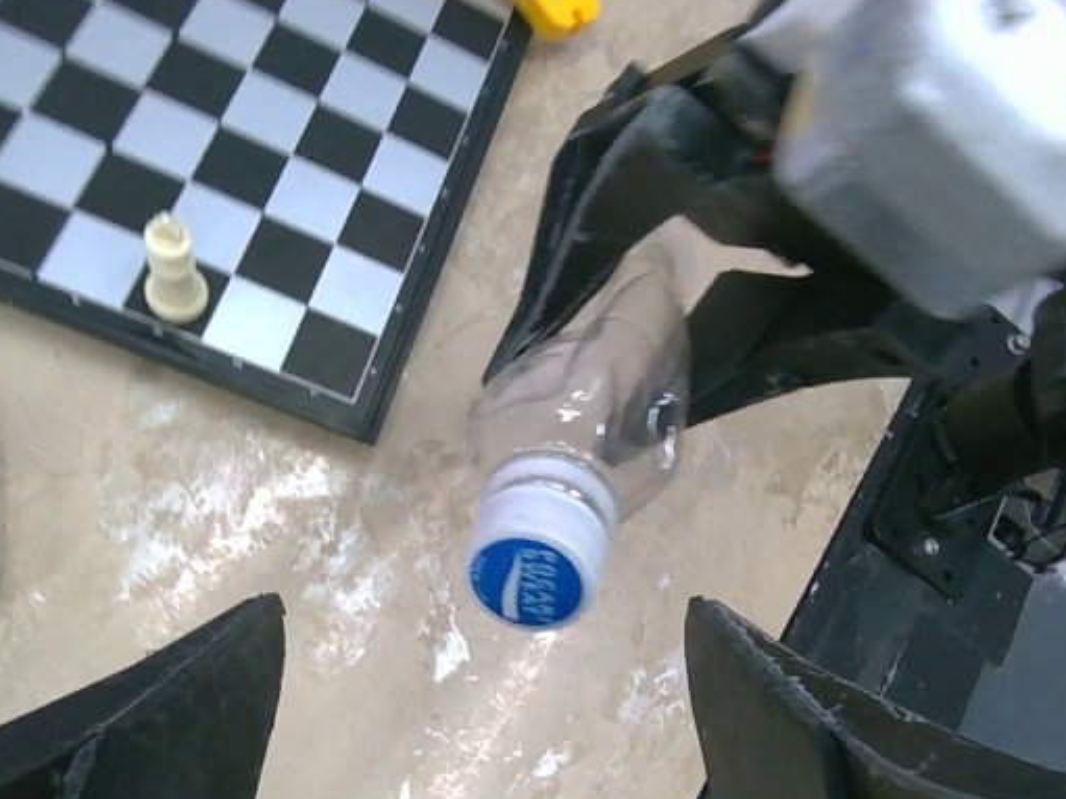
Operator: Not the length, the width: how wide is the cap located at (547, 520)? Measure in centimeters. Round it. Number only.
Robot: 3
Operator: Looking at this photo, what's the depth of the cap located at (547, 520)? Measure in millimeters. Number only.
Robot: 168
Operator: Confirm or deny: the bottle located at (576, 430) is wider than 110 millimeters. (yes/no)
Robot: no
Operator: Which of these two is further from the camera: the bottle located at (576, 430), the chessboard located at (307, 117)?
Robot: chessboard
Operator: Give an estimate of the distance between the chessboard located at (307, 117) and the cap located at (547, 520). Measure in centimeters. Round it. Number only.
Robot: 32
